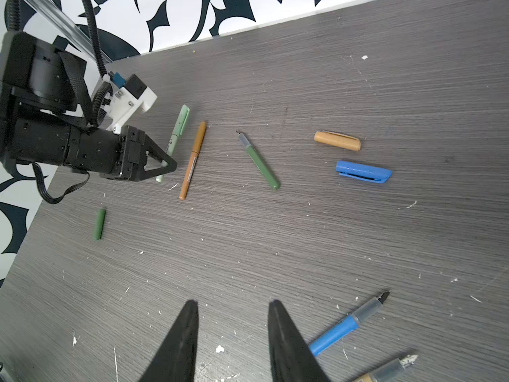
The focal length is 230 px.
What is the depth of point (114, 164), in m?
0.31
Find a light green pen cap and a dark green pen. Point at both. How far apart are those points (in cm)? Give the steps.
Light green pen cap: pixel (184, 114), depth ≈ 45.3 cm
Dark green pen: pixel (249, 148), depth ≈ 35.7 cm
Difference across the image ≈ 14.5 cm
Depth difference = 45.3 − 35.7 = 9.6 cm
Total distance = √(difference across the image² + depth difference²) = √(14.5² + 9.6²) = 17.4 cm
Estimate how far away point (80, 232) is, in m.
0.48
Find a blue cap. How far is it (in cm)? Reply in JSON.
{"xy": [358, 171], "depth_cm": 27.5}
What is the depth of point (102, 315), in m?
0.38
